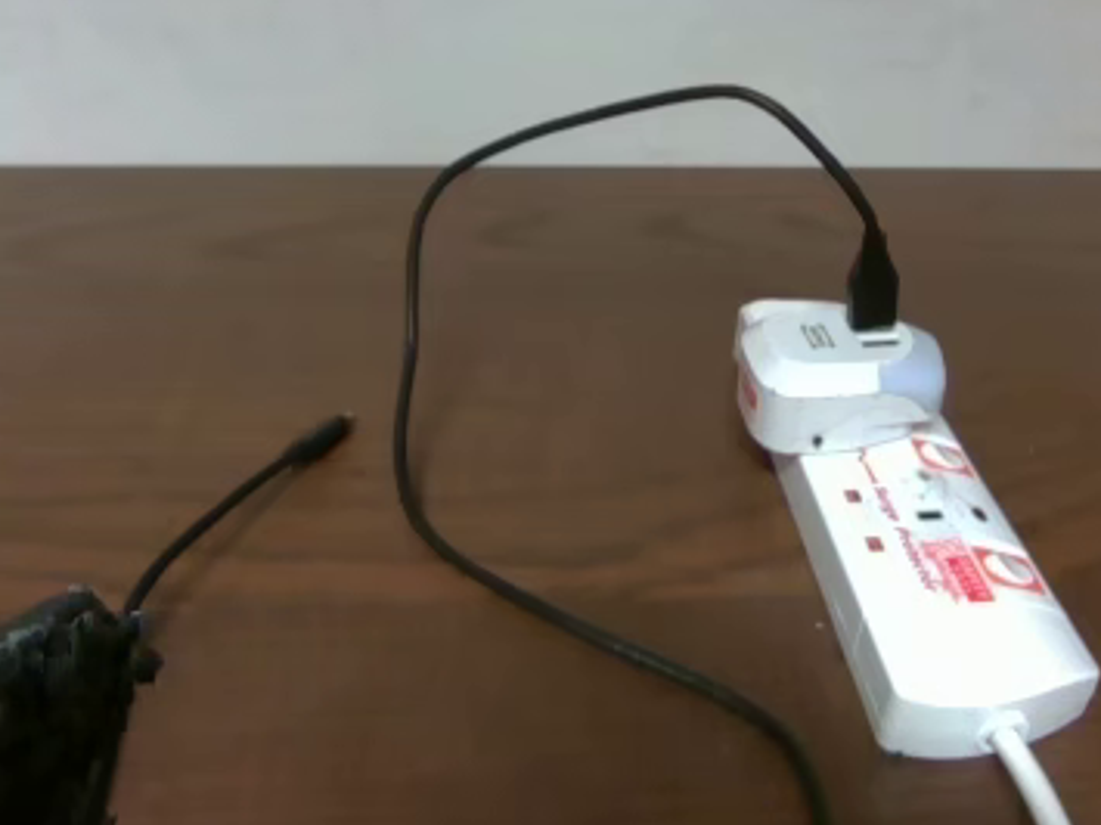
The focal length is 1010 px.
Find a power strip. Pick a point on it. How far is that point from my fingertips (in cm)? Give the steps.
Where the fingertips would meet: pixel (602, 687), depth: about 9.5 cm
Power strip: pixel (962, 646), depth: about 27.4 cm
Forward = object depth - fingertip depth = 27.4 - 9.5 = 17.9 cm
Right of the fingertips: about 9.8 cm
Down from the fingertips: about 5.5 cm
Distance = sqrt(forward^2 + right^2 + down^2) = sqrt(17.9^2 + 9.8^2 + 5.5^2) = 21.1 cm
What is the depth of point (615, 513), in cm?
35.3
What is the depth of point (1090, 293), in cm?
49.0
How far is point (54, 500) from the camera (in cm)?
35.8
